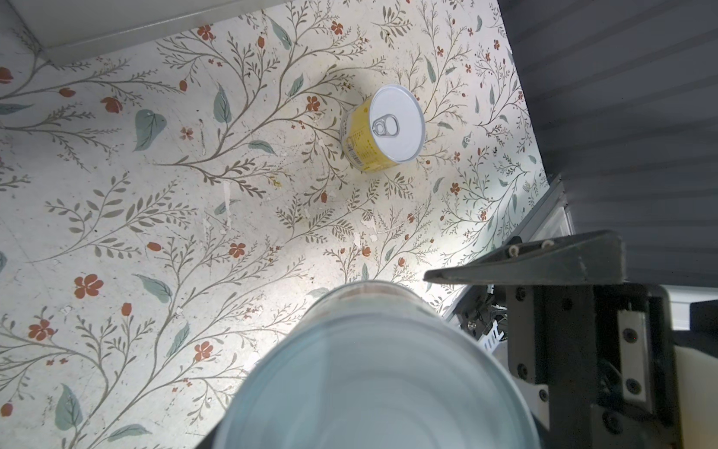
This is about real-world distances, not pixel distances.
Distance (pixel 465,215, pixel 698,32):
389 mm
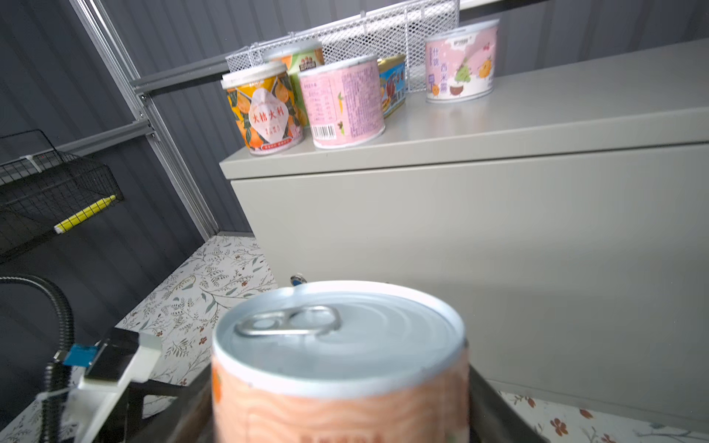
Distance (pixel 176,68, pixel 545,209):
777 mm
